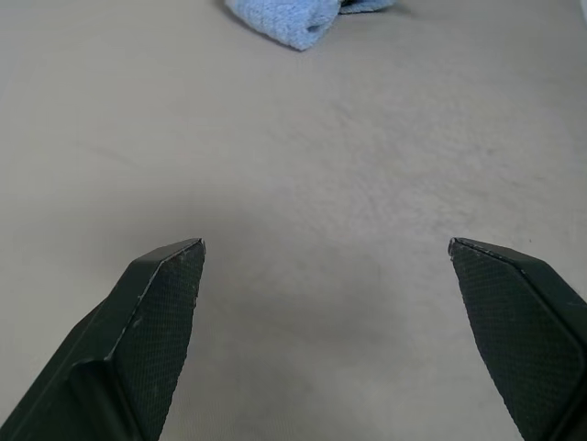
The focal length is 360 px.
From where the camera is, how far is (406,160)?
0.702 ft

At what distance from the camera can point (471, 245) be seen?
0.094 metres

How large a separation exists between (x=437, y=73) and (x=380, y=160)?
0.108 m

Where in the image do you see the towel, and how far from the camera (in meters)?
(289, 18), 0.259 meters

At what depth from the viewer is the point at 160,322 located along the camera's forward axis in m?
0.072

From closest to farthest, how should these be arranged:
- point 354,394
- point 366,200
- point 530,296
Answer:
point 530,296, point 354,394, point 366,200

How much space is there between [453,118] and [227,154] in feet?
0.495

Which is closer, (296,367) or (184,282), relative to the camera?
(184,282)

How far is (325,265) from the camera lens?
16.7 centimetres

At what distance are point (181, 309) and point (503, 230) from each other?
0.173m

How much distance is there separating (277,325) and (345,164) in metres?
0.104

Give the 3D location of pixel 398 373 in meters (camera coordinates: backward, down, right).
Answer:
(-0.134, 0.057, 0.039)

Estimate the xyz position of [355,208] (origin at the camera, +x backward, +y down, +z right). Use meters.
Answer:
(-0.189, -0.007, 0.032)

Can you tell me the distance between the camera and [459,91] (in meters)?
0.257

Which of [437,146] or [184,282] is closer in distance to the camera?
[184,282]

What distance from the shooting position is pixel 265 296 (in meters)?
0.154

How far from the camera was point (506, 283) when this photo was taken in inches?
2.98

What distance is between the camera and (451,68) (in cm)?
27.2
